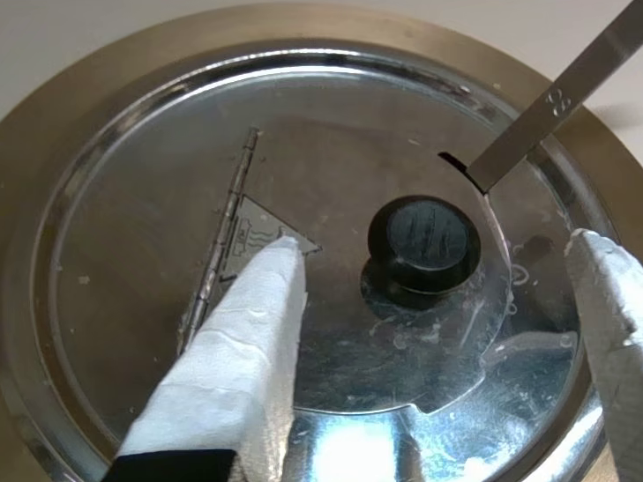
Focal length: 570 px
(1) Starting from the middle of the photo, should the arm slide right or left to avoid the black knob?
Solution: Left.
(2) Which of the black knob or the round shiny stainless lid would a wiper moving downward from the image's top border reach sooner?
Solution: The black knob.
